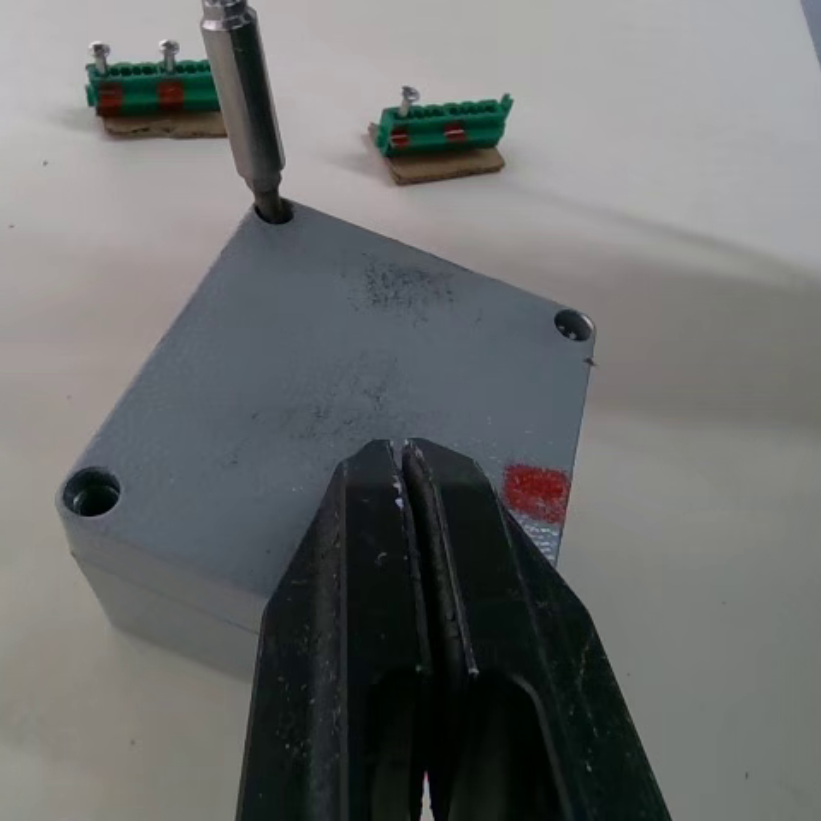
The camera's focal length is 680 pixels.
1. To crop away whatever lies beyond the small screw at [168, 47], on the side opposite the green connector strip, which edge of the image would you trim, right or left?
left
2. If the left half of the photo were blacked out, could you still see the small screw at [168, 47]?
no
